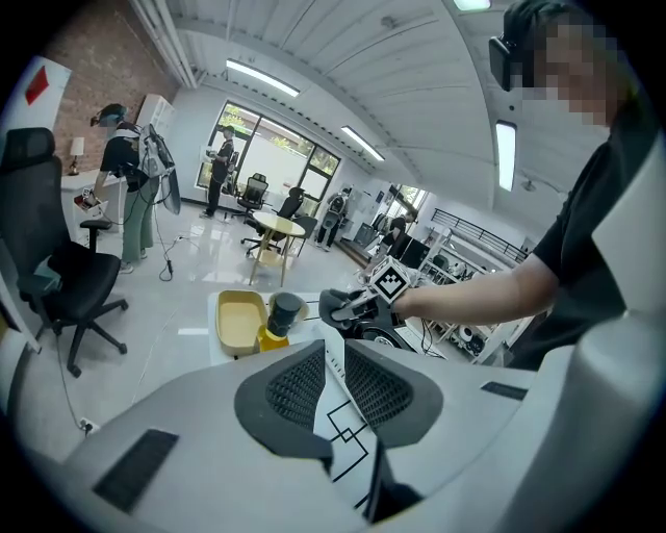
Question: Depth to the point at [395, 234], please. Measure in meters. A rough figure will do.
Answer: Somewhere near 2.56 meters.

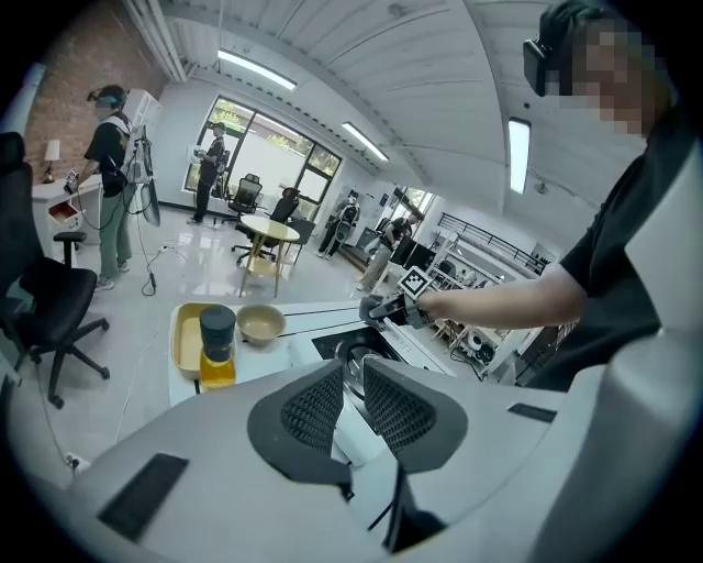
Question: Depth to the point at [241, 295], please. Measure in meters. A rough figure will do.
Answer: Somewhere near 1.54 meters.

